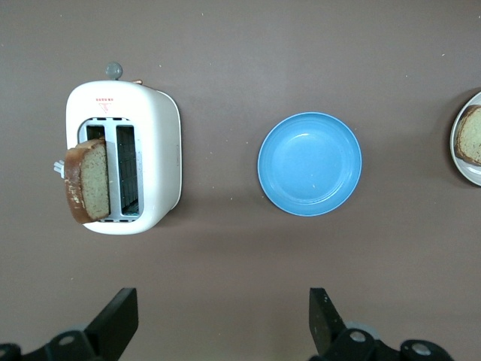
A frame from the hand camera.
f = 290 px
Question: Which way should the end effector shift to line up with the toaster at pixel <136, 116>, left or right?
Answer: left

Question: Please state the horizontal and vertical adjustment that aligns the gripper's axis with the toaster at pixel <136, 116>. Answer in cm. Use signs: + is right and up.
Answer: [-13.7, 13.3]

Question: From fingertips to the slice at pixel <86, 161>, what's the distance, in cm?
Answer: 28.5

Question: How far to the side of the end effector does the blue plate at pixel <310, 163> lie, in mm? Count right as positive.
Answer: 140

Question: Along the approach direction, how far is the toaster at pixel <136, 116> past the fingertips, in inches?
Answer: 9.7

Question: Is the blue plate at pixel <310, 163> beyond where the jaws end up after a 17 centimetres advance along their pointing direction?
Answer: yes

